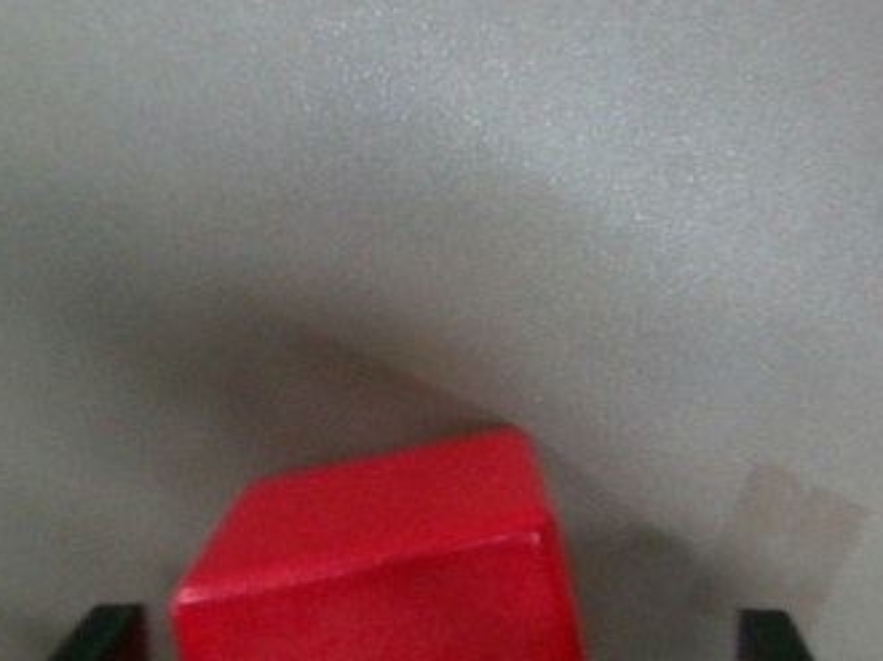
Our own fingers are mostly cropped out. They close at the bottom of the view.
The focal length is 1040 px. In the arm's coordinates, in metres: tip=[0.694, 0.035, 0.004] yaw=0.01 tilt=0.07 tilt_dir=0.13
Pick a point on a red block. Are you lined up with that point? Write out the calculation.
Red block: at (373, 614)
Going straight down, the gripper lands at: (443, 636)
Offset right in the picture ≈ -0.008 m
Offset up in the picture ≈ 0.022 m
Picture right, in the arm's axes = (cos(yaw), sin(yaw)) = (cos(0.01), sin(0.01)) = (1.000, 0.010)
Picture up, in the arm's axes = (-sin(yaw), cos(yaw)) = (-0.010, 1.000)
Move = offset right × picture right + offset up × picture up = -0.008 × (1.000, 0.010) + 0.022 × (-0.010, 1.000) = (-0.008, 0.022) m
Target = tip + move = (0.694, 0.035) + (-0.008, 0.022) = (0.686, 0.057) m
Length of the move = √((-0.008)² + 0.022²) = 0.023 m
Lined up (within 0.02 m)? 0.023 ≥ 0.02, so no
